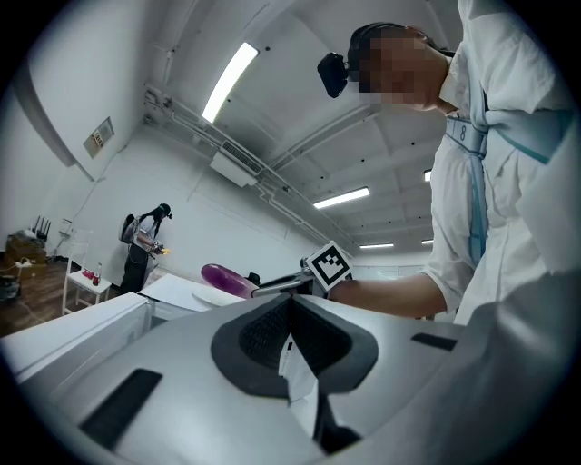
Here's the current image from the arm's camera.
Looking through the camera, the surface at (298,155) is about 268.9 centimetres away.
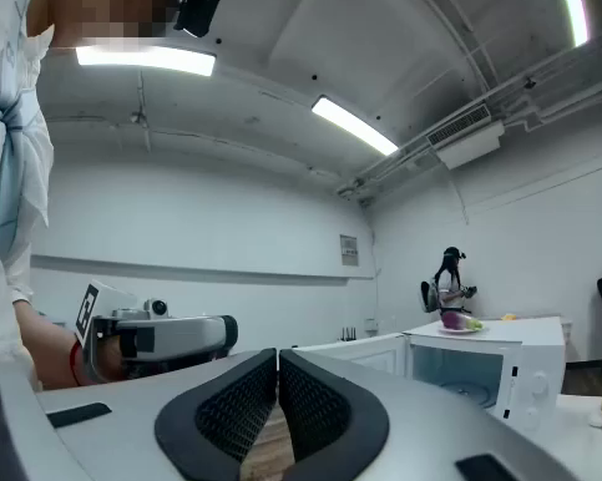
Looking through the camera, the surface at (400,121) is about 247.5 centimetres away.
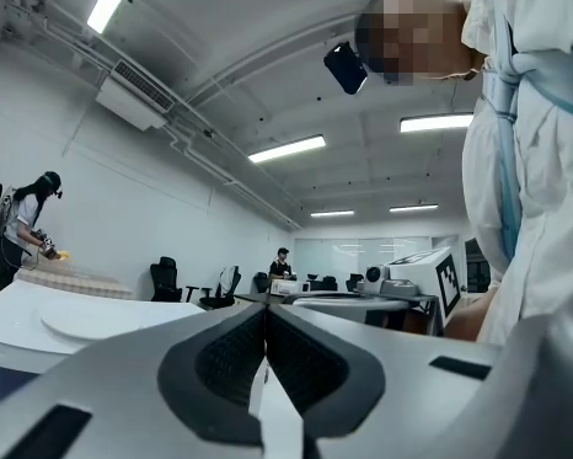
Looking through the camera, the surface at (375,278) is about 20.4 centimetres away.
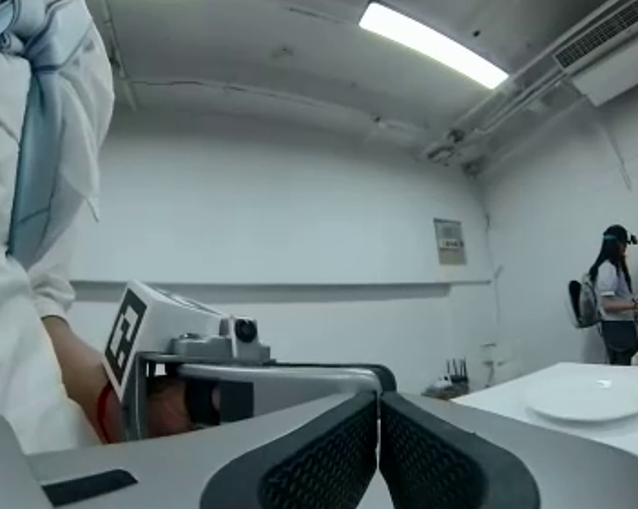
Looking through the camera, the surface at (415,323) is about 272.3 centimetres away.
